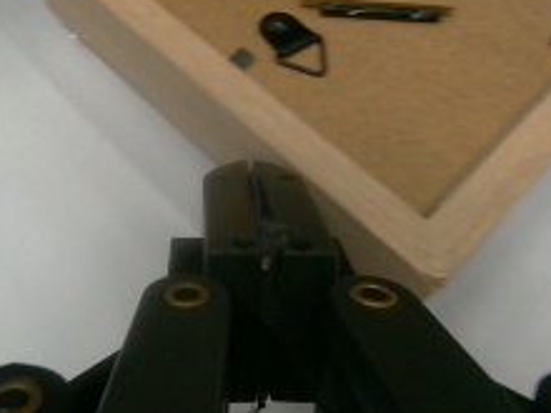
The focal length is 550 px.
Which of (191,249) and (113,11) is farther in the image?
(113,11)

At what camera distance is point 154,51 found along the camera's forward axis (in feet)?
0.37

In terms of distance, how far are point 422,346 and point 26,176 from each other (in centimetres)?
10.1

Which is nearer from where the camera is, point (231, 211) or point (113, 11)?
point (231, 211)

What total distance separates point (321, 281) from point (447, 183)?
0.149 ft

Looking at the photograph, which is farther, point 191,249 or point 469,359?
point 191,249

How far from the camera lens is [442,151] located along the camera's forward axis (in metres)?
0.11

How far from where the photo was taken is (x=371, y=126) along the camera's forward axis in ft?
0.37

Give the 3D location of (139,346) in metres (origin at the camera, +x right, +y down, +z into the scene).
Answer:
(-0.015, 0.015, 0.059)

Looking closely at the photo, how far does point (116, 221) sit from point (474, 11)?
0.10 m

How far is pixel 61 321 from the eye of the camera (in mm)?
112

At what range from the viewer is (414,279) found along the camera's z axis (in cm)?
9.9

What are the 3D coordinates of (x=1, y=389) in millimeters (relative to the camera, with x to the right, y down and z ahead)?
(-29, 19, 54)

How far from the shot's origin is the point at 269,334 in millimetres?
76

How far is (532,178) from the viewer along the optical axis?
108 millimetres

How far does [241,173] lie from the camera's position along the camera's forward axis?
10.4 cm

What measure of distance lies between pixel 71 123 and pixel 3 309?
0.05m

